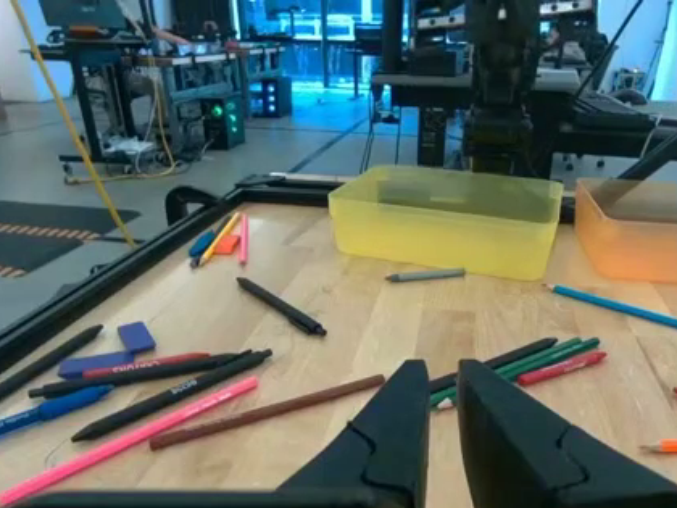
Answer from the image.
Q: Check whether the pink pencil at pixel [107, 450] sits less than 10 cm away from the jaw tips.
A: no
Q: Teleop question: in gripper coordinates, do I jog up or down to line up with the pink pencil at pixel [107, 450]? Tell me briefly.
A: It's down.
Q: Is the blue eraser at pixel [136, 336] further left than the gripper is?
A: yes
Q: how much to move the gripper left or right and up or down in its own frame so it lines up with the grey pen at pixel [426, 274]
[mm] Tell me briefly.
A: You'd move 20 mm to the right and 112 mm down.
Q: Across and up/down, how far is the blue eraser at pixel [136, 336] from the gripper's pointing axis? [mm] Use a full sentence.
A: The gripper should go 224 mm to the left and 121 mm down.
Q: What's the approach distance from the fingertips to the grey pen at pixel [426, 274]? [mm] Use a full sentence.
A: The gripper's remaining advance to be level with the grey pen at pixel [426, 274] is 430 mm.
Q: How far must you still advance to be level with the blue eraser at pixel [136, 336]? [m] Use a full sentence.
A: The approach-axis offset between the TCP and the blue eraser at pixel [136, 336] is 0.292 m.
